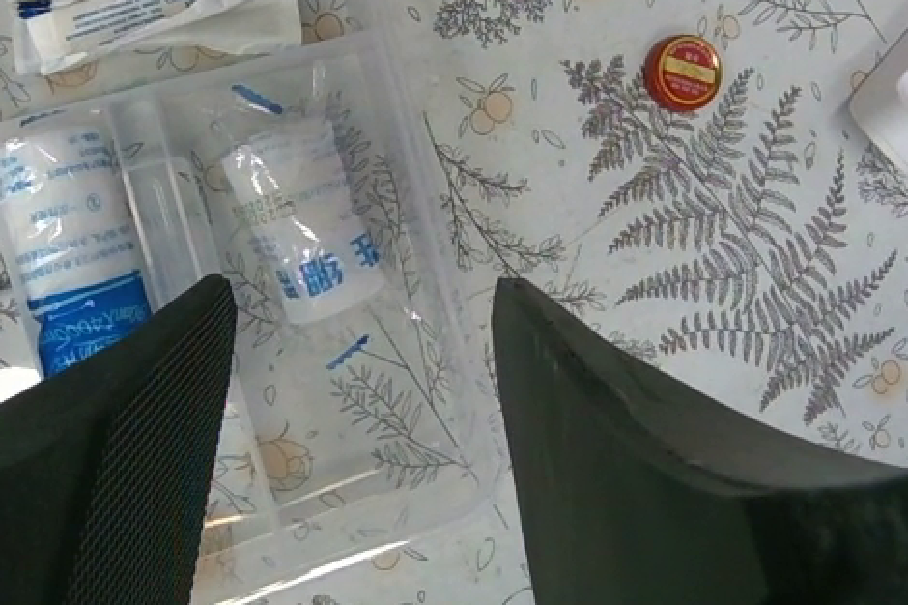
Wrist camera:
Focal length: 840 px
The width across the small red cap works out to 3 cm.
